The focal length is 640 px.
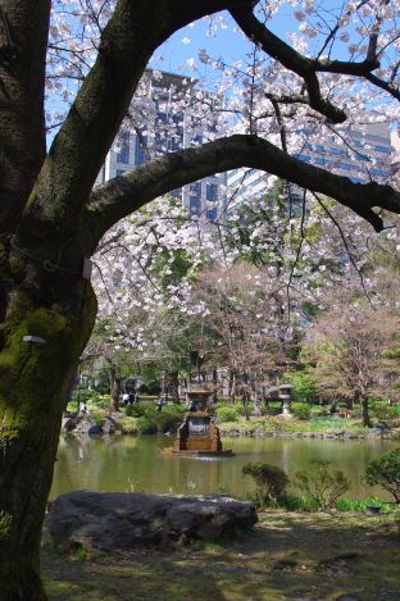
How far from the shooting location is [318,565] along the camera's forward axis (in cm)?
563

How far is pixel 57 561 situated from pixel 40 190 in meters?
4.25

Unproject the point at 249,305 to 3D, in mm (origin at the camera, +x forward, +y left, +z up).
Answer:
(26500, -2051, -215)

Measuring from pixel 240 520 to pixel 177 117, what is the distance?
583cm

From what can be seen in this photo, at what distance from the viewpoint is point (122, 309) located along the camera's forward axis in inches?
797

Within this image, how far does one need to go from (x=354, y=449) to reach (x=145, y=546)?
14.2 metres

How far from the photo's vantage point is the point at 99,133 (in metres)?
2.77

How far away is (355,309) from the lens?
83.9 feet

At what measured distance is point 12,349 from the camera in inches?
104

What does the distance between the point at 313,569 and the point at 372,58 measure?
4213 mm

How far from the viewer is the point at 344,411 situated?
2947cm

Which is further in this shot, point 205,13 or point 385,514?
point 385,514

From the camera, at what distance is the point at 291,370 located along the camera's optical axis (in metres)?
31.3

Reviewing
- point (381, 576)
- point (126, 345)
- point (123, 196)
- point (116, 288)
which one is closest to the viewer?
point (123, 196)

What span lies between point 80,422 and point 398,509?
18.0 meters

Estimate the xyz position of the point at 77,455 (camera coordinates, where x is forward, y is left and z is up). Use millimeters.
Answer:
(17227, 3321, -4207)

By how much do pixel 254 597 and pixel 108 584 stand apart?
1.11 metres

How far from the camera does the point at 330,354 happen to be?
88.4 ft

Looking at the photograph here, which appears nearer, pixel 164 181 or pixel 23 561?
pixel 23 561

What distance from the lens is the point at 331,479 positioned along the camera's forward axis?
29.2 ft

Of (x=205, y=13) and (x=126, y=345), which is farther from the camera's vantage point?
(x=126, y=345)

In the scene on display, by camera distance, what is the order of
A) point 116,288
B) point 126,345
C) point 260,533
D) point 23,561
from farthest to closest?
point 126,345 > point 116,288 > point 260,533 > point 23,561

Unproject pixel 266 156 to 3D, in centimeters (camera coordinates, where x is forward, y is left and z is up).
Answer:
(363, -37, 81)
